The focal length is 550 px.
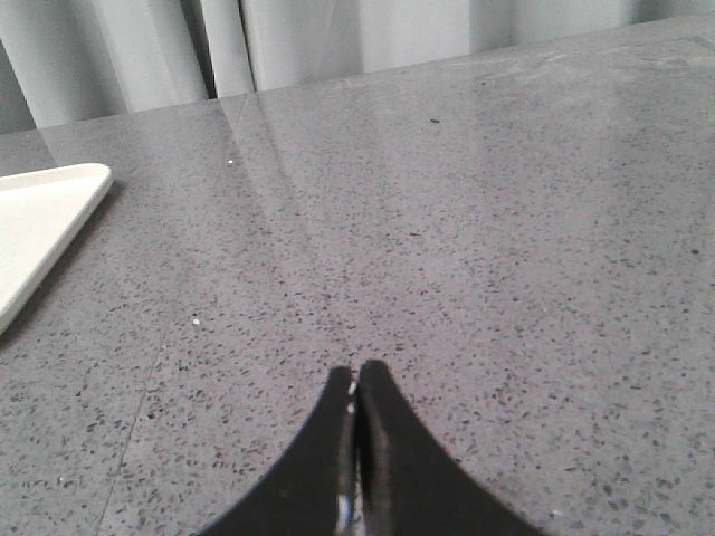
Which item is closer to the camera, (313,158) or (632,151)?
(632,151)

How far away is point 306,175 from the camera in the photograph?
0.382 m

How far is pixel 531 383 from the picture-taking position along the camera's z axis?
0.192m

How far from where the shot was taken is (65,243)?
32.6 centimetres

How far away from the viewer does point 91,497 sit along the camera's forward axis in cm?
18.0

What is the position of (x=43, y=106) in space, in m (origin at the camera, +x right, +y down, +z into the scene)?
(-0.332, -0.159, 0.592)

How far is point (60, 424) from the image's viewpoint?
8.29 inches

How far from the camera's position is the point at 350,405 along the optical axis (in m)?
0.093

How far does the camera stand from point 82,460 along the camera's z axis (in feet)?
0.636

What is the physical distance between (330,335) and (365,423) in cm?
14.2

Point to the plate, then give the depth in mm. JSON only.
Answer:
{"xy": [46, 218], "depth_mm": 376}

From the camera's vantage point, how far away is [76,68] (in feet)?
1.954

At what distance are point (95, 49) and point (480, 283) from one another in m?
0.537

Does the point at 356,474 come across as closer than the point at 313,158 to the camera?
Yes

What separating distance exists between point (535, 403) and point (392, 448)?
0.396 ft

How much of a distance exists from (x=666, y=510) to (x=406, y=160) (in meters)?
0.271

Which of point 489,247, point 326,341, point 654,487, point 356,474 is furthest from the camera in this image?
point 489,247

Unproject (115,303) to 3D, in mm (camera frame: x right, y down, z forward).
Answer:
(-120, 24, 278)
